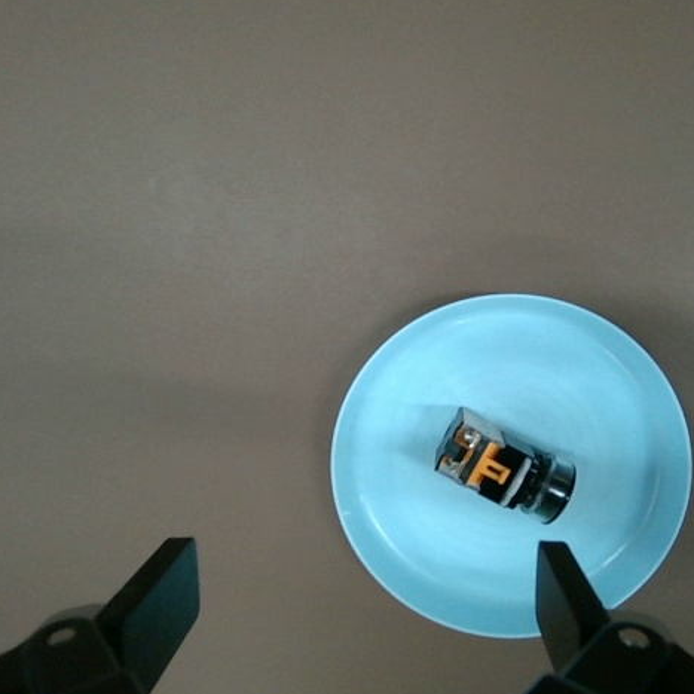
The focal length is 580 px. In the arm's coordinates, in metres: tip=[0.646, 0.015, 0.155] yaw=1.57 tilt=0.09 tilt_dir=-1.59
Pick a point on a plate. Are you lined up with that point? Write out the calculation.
Plate: at (399, 422)
Where the gripper would land: (409, 442)
Gap right in the image: about -0.006 m
Gap up in the image: about 0.011 m
Image right, in the arm's axes = (cos(yaw), sin(yaw)) = (cos(1.57), sin(1.57)) = (0.001, 1.000)
Image up, in the arm's axes = (-sin(yaw), cos(yaw)) = (-1.000, 0.001)
Move = gap right * image right + gap up * image up = -0.006 * (0.001, 1.000) + 0.011 * (-1.000, 0.001) = (-0.011, -0.006) m
New position = tip + move = (0.646, 0.015) + (-0.011, -0.006) = (0.635, 0.009) m
Distance to move = sqrt((-0.011)^2 + (-0.006)^2) = 0.013 m
Lined up (within 0.02 m)? 0.013 < 0.02, so yes
